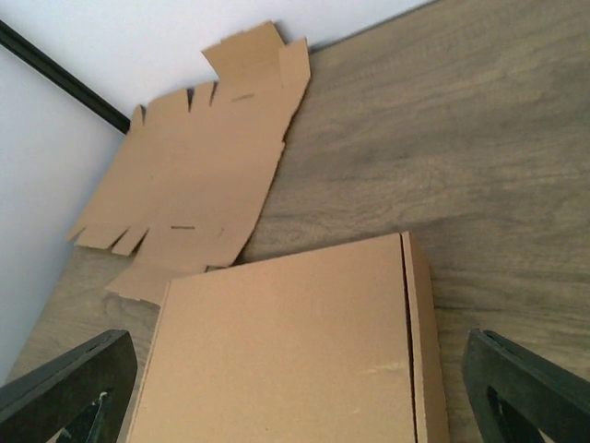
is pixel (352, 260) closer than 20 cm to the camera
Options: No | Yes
No
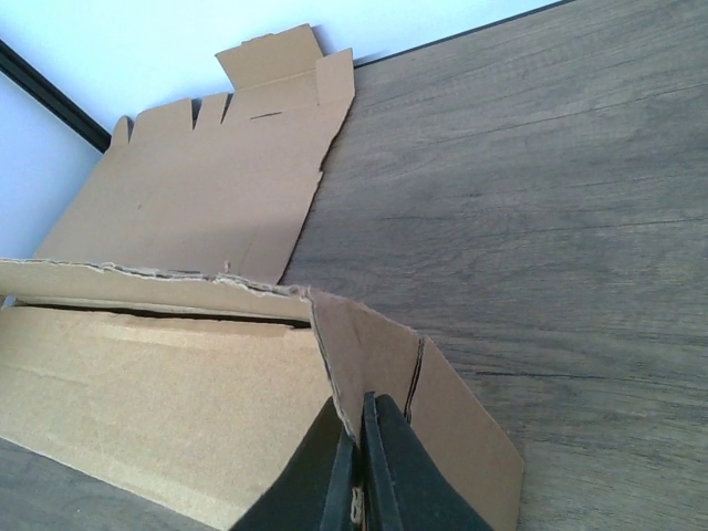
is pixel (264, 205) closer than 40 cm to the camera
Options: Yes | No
No
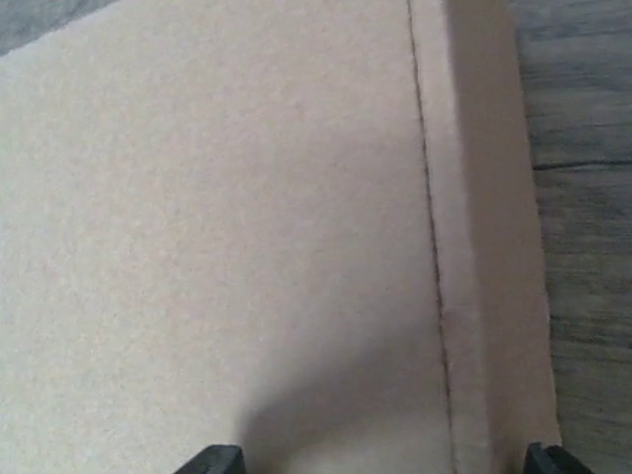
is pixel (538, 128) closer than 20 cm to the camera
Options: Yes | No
Yes
